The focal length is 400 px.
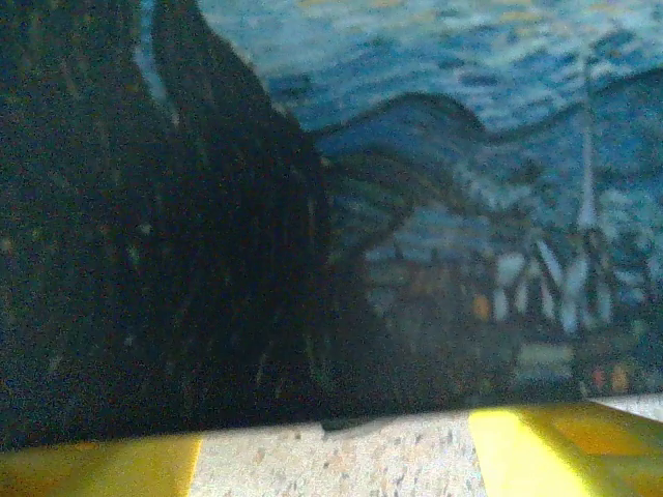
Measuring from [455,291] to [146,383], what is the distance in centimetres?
3.7

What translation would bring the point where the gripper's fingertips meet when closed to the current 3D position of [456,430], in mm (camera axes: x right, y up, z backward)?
(40, -25, -38)

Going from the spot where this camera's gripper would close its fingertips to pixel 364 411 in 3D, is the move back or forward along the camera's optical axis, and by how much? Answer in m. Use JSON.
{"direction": "back", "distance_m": 0.045}

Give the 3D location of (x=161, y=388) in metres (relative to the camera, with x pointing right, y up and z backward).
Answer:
(-0.020, -0.017, -0.047)

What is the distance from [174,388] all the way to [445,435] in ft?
0.358

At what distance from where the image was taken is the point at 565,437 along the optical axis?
0.064 meters

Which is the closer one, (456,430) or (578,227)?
(578,227)

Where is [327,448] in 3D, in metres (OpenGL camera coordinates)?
(-0.001, -0.061, -0.121)

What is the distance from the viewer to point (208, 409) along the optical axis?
1.86 inches

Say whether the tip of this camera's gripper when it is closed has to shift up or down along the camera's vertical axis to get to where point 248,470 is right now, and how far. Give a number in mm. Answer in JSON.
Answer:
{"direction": "down", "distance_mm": 30}

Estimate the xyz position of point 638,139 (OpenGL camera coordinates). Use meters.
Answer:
(0.042, 0.015, -0.054)

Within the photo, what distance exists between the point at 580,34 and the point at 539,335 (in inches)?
1.54

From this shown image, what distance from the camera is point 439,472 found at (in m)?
0.130

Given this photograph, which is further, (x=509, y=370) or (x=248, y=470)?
(x=248, y=470)

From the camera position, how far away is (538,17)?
5.1 cm

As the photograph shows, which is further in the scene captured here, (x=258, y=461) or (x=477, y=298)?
(x=258, y=461)

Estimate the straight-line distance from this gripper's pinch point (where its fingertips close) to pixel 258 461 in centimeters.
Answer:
4.2

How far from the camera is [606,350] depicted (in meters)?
0.052

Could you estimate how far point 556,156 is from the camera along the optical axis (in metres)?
0.052

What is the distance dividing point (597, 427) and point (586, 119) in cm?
5.2

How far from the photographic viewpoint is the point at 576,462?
0.057m

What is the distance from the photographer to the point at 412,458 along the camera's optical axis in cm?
12.8

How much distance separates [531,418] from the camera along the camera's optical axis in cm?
6.7
